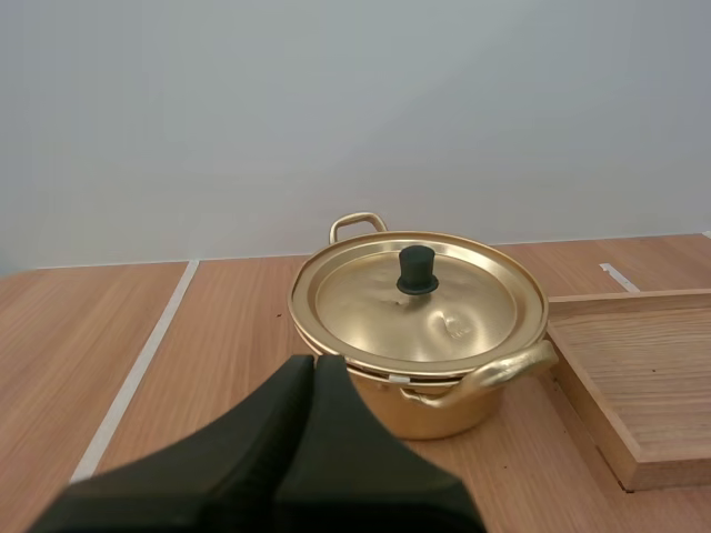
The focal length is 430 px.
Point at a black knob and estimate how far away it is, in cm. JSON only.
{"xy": [416, 282], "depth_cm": 28.1}
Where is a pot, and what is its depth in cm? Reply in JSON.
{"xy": [436, 319], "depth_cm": 26.2}
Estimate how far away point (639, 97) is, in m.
0.44
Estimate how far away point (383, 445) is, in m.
0.07
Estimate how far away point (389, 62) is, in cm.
40.6
